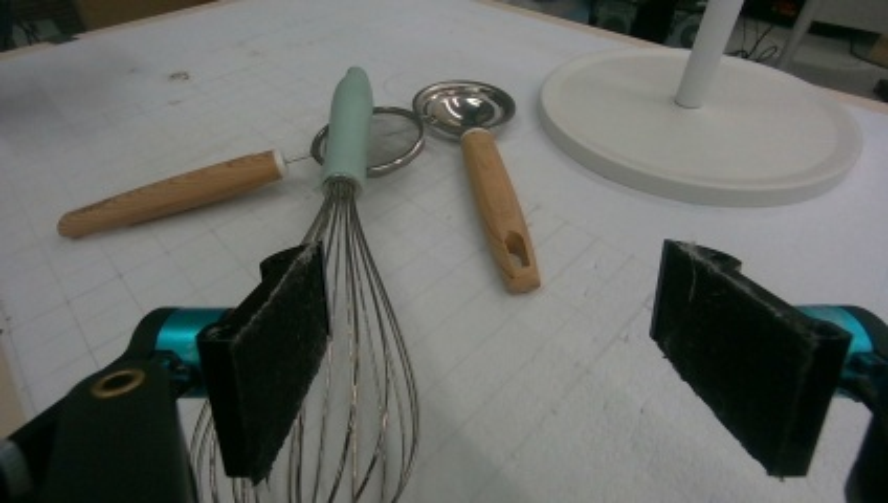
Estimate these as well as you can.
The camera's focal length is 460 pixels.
Sliding a ruler held flat across the picture from its top edge downward, which of the mint-green handle at x=348, y=120 or the wooden handle at x=499, y=208 does the ruler reach first? -> the mint-green handle
Is it wrong to say that the mint-green handle at x=348, y=120 sits left of the wooden handle at x=499, y=208 from the camera's point of view? -> no
Reading the scene left to right like a line of text, which comes first, the mint-green handle at x=348, y=120 or the wooden handle at x=499, y=208? -> the mint-green handle
